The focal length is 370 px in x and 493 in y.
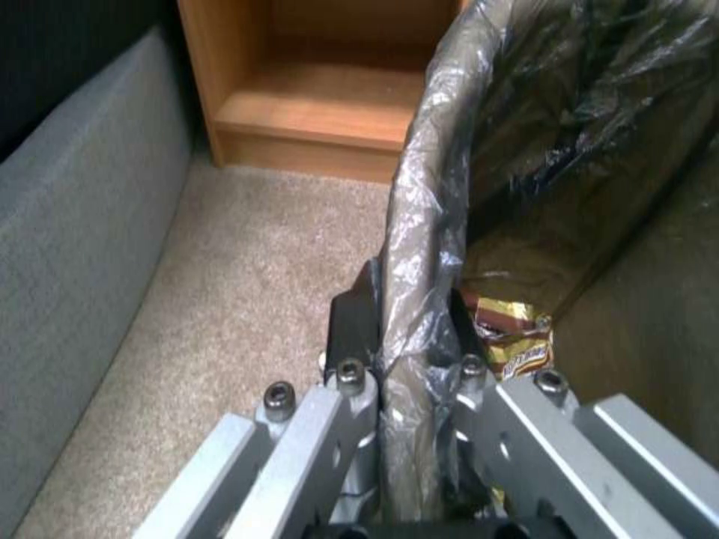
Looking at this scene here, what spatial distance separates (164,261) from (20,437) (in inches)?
8.97

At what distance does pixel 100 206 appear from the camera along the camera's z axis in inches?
15.51

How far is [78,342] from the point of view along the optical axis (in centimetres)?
38.0

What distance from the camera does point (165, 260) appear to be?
0.520 m

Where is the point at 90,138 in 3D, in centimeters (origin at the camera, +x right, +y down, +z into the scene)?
(-27.7, -10.3, 37.7)

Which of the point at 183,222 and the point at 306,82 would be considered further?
the point at 306,82

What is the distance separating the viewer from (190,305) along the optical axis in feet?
1.580

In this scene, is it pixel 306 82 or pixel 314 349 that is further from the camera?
pixel 306 82

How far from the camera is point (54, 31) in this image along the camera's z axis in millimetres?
344

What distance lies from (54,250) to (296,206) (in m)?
0.313

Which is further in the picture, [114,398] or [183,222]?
[183,222]

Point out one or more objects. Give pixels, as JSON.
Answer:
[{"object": "gold-and-brown wrapper", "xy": [514, 340]}]

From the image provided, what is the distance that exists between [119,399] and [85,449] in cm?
4.7

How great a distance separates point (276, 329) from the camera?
0.463 m

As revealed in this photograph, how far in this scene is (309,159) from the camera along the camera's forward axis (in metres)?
0.614

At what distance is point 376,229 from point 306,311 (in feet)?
0.498

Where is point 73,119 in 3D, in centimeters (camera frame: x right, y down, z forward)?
(-28.6, -11.4, 36.5)

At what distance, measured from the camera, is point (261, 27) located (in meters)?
0.701
